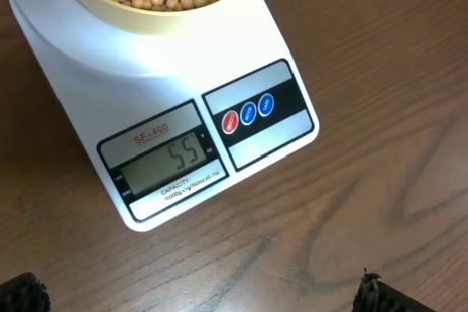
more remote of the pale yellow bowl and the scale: The scale.
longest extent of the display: 0.051 meters.
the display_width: 0.019 meters.
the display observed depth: 0.203 meters.
